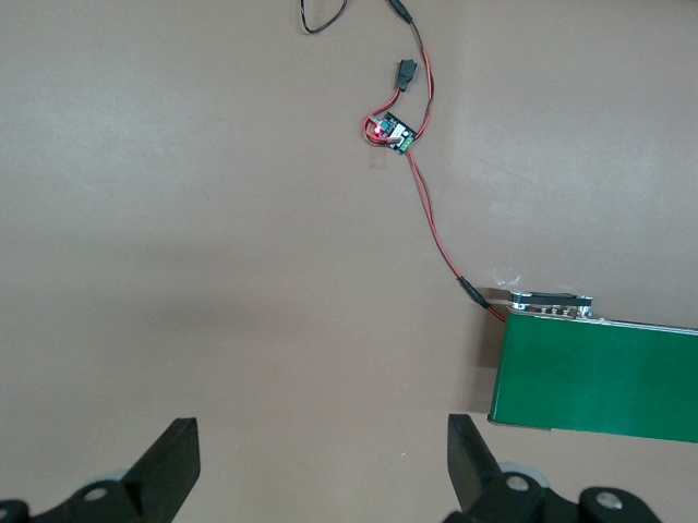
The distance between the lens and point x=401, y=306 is 24 inches.
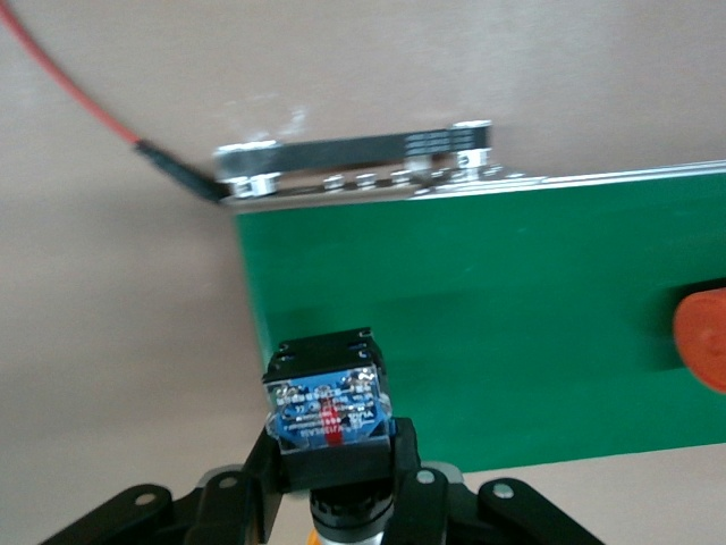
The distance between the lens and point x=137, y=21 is 8 inches.
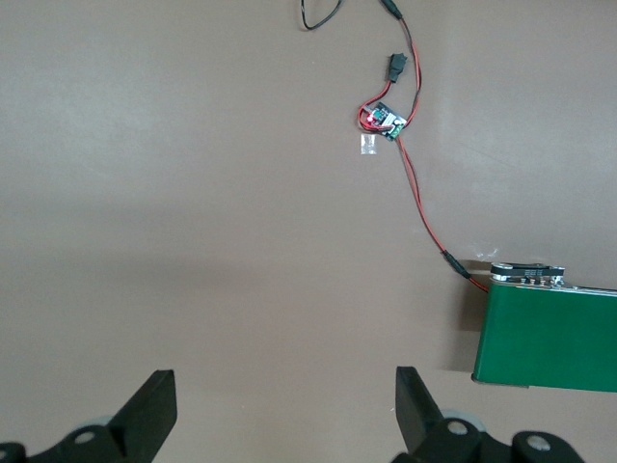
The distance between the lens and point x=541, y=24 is 21 inches.
